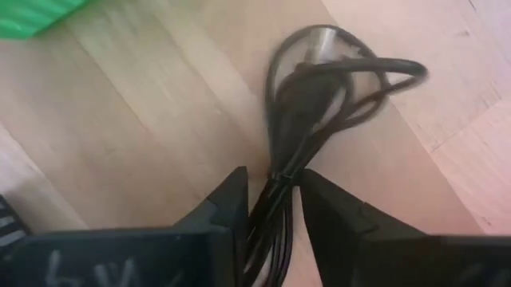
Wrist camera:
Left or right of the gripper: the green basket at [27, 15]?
left
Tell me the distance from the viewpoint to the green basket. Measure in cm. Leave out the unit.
9.2
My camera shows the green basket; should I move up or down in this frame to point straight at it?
up
